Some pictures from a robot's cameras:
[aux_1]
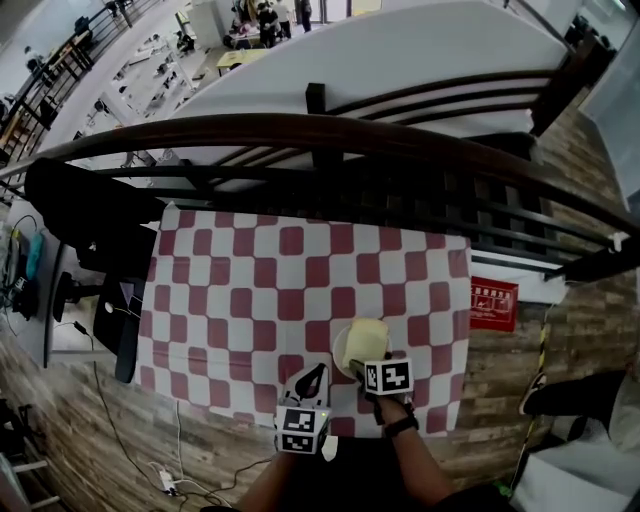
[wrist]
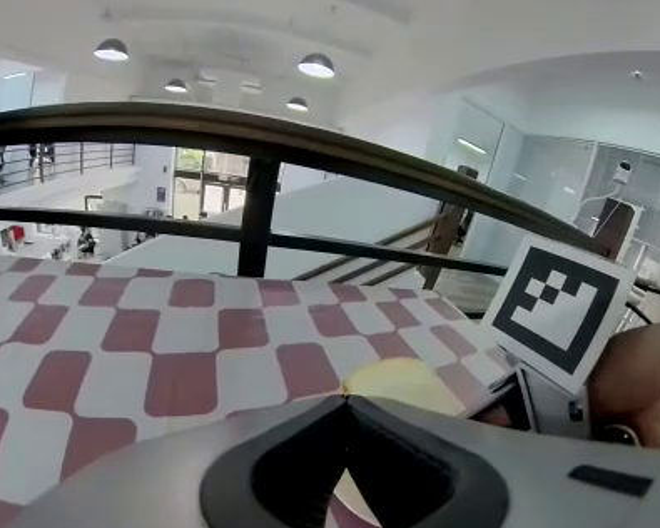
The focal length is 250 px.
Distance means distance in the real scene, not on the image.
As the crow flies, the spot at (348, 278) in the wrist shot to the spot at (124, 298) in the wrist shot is 1.80m.
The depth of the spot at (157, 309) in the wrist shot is 0.31m.
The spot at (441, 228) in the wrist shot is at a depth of 2.21m.
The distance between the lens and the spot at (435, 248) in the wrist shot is 2.29m.
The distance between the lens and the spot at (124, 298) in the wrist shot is 0.32m.
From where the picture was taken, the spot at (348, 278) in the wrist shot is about 2.05m away.
